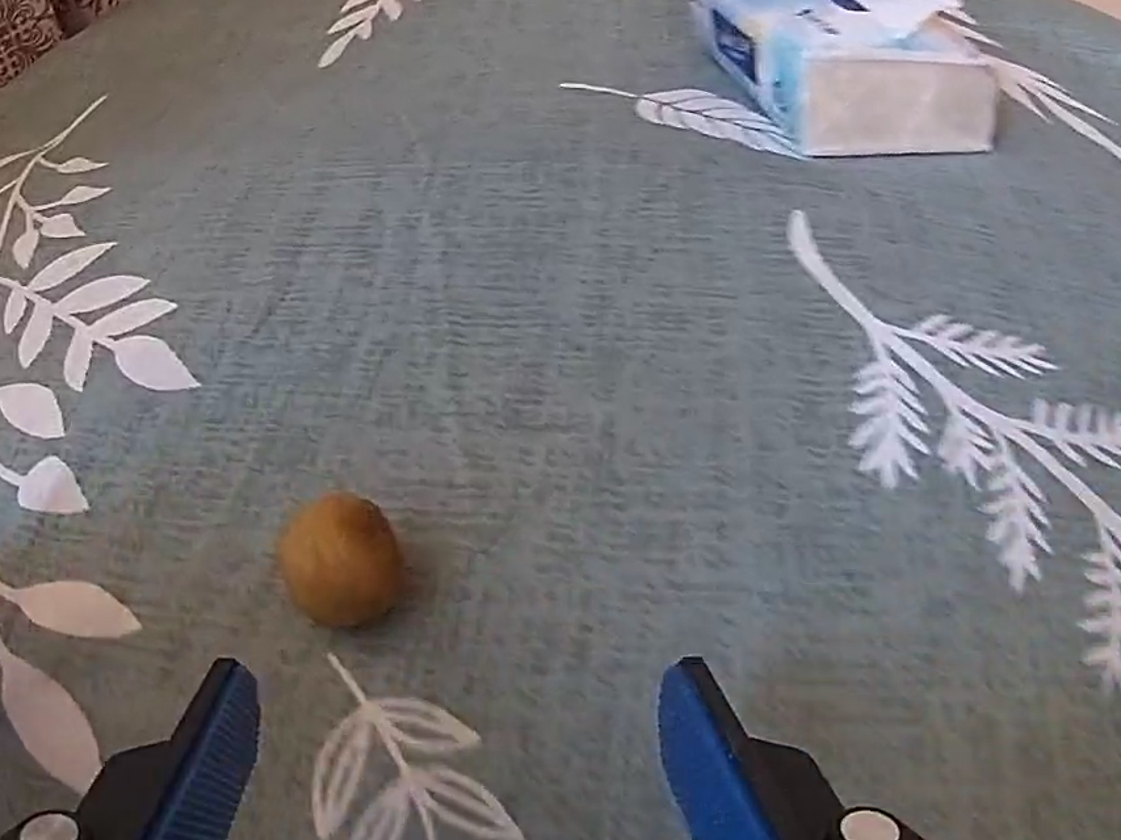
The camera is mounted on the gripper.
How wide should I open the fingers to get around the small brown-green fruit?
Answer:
Somewhere near 0.025 meters.
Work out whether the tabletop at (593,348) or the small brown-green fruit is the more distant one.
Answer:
The tabletop, it's more distant.
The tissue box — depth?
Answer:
Depth: 0.227 meters.
